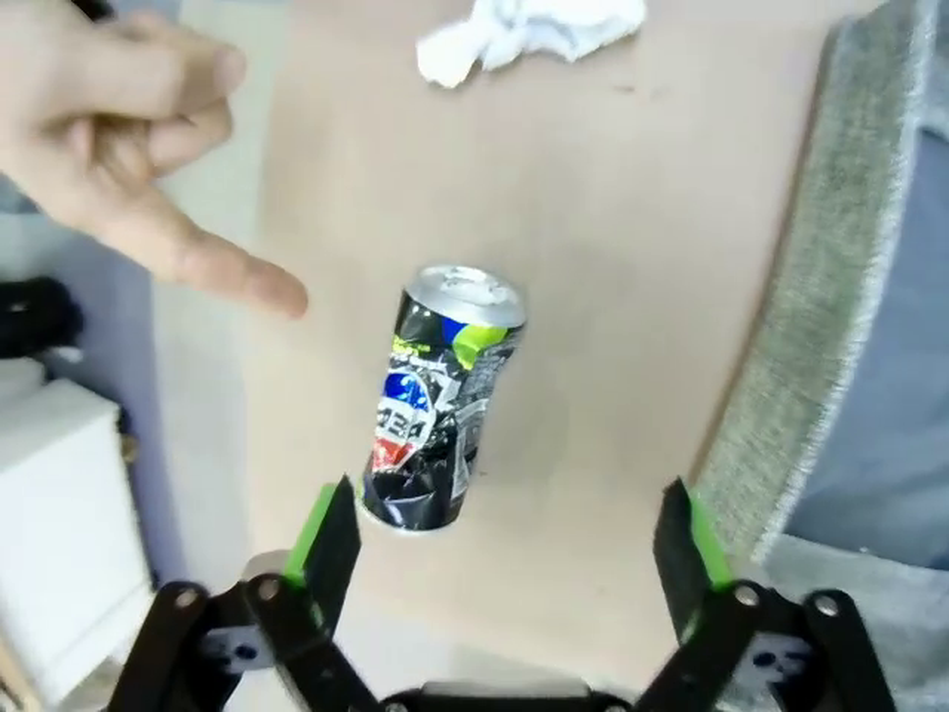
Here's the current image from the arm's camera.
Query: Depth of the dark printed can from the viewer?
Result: Around 21.5 cm.
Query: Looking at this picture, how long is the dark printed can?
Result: close to 12.0 cm
